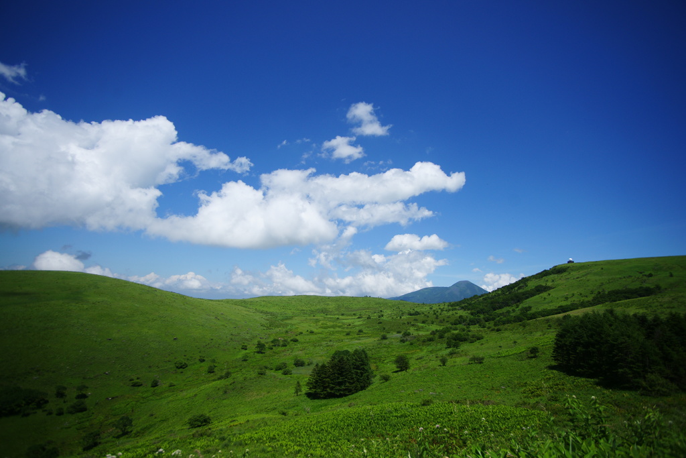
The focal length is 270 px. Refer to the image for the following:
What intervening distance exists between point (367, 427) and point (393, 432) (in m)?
3.16

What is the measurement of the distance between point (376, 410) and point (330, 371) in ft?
63.3

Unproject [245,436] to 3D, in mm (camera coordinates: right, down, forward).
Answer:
(-10301, 21946, 28625)

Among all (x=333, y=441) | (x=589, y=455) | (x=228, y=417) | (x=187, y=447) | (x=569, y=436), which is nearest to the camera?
(x=589, y=455)

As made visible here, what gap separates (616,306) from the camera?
73.0m

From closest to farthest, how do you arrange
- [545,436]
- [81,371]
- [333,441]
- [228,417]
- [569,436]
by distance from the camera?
1. [569,436]
2. [545,436]
3. [333,441]
4. [228,417]
5. [81,371]

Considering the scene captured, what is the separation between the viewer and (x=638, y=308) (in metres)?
64.9

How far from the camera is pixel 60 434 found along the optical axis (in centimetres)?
4291

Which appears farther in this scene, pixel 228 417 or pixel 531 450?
pixel 228 417

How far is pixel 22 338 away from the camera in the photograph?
215ft

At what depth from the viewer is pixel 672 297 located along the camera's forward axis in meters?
67.9

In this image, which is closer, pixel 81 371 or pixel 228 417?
pixel 228 417

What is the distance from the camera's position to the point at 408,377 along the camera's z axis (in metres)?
47.2

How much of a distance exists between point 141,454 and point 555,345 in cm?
5576

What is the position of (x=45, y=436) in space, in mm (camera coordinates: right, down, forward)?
(-46205, 32192, 42125)

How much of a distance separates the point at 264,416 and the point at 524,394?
109 ft

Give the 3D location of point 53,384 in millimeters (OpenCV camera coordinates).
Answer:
(-59466, 31898, 55594)

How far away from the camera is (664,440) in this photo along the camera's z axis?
3.81 metres

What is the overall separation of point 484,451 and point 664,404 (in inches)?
1189

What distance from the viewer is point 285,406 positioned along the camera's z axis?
43.3 meters

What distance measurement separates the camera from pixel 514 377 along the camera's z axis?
37.7 m

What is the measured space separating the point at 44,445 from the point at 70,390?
20.5 m

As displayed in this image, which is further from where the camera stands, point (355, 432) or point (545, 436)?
point (355, 432)
